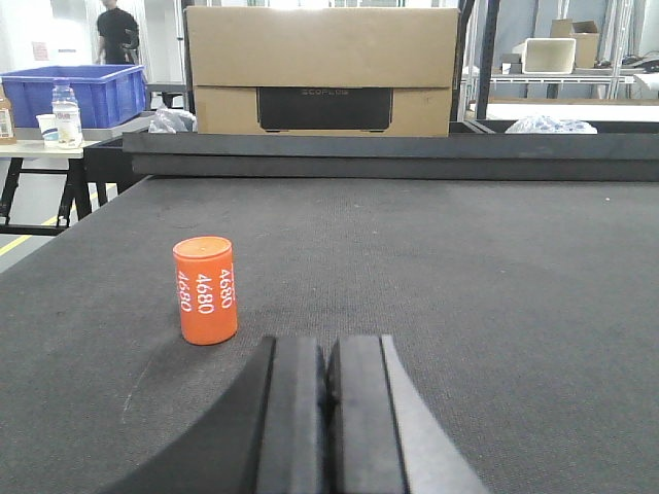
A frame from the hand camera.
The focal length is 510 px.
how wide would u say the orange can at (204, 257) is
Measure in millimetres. 44 mm, roughly.
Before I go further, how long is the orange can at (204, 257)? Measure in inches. Looks like 3.5 in.
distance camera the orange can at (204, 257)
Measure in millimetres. About 397 mm.
